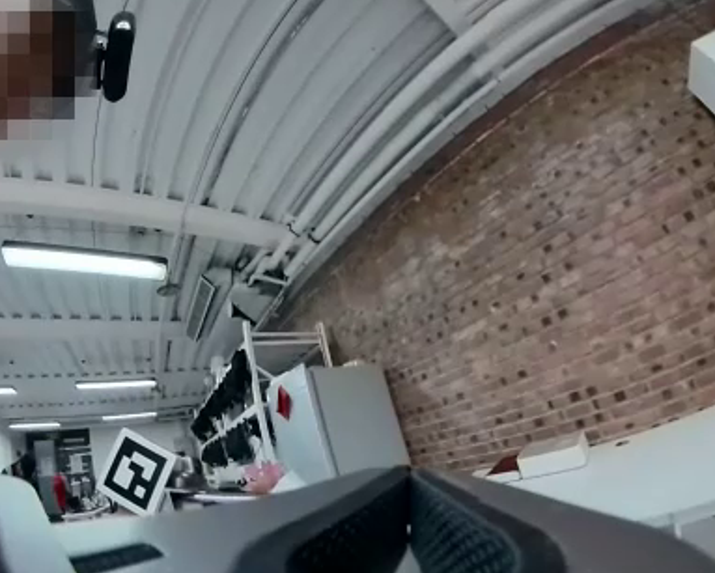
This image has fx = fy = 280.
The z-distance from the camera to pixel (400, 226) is 1.80 metres.
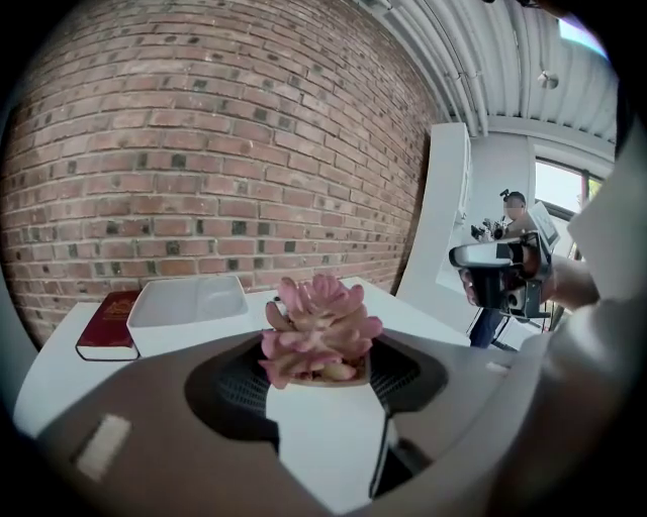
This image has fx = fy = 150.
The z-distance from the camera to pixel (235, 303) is 0.31 metres.
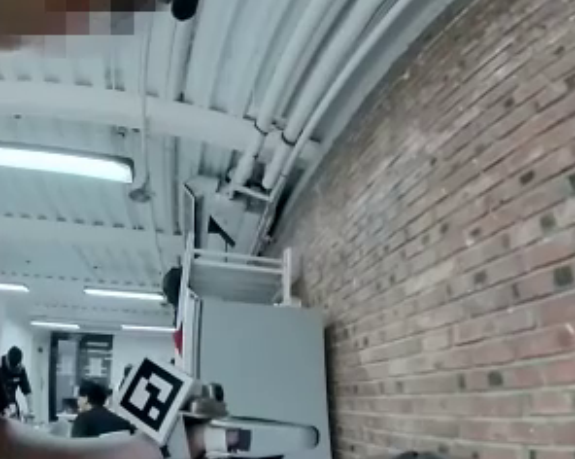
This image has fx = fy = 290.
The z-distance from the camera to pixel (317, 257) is 1.62 metres.
